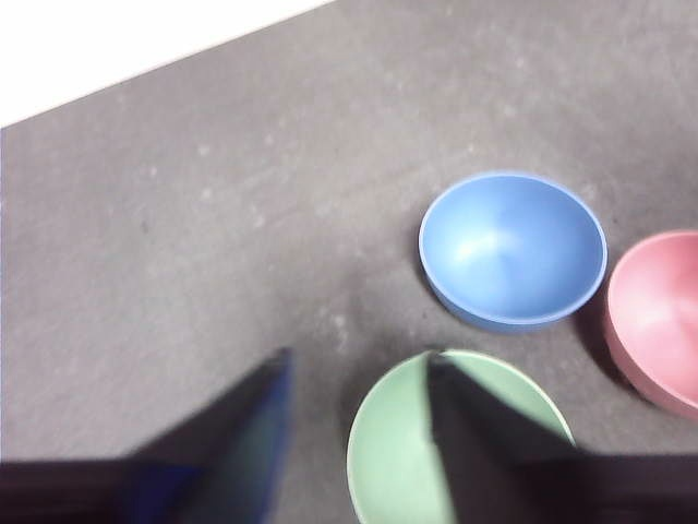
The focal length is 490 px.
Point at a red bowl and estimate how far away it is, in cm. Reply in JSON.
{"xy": [661, 317], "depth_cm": 43.8}
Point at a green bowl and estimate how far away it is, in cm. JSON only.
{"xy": [404, 457], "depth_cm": 38.4}
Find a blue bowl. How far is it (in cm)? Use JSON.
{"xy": [513, 249], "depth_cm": 48.2}
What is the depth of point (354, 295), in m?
0.49
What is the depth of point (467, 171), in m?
0.56
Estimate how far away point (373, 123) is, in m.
0.63
